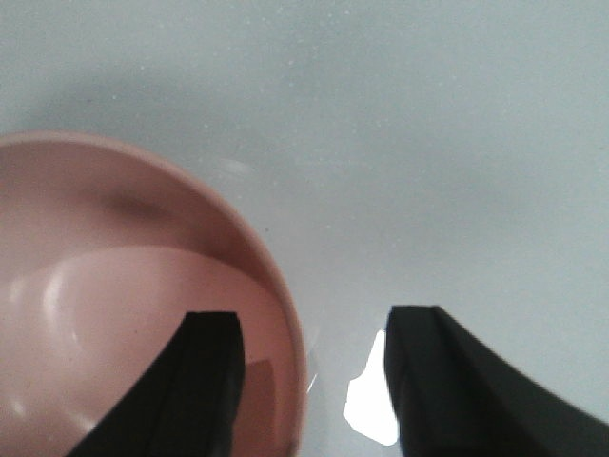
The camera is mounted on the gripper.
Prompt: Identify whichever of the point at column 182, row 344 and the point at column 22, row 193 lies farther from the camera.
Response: It's the point at column 22, row 193.

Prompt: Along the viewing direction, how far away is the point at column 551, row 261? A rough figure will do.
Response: That's 7 inches.

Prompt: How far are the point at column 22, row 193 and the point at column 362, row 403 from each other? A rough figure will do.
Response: About 5 inches apart.

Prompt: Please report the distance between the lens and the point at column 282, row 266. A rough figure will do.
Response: 7 inches or so.

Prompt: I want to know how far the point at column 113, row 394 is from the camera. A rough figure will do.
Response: The camera is 7 inches from the point at column 113, row 394.

